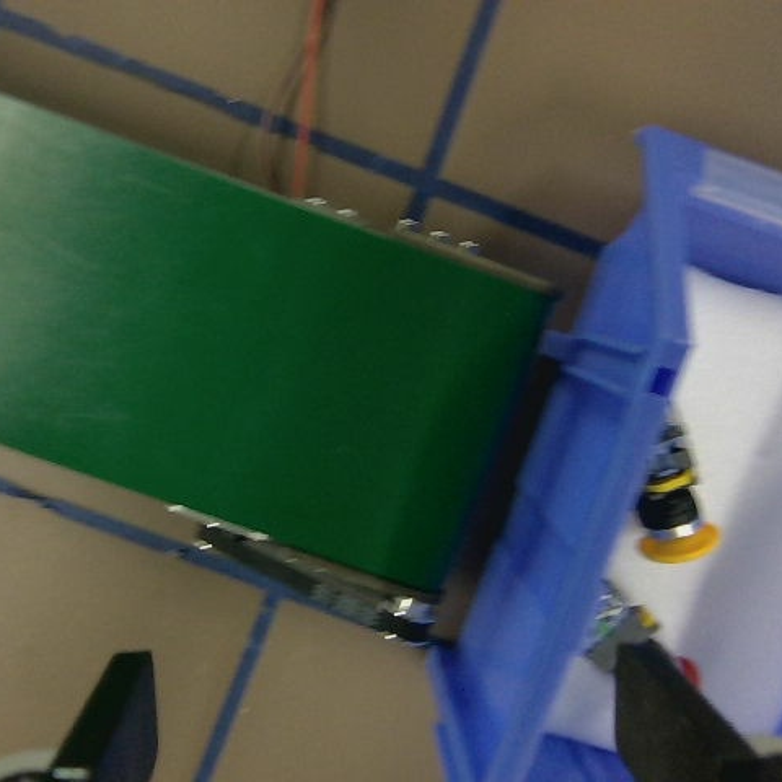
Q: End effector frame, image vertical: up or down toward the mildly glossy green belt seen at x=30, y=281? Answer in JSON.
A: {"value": "up"}
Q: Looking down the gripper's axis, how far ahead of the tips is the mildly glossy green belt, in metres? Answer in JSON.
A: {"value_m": 0.182}
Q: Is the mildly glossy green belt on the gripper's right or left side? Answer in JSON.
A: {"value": "left"}
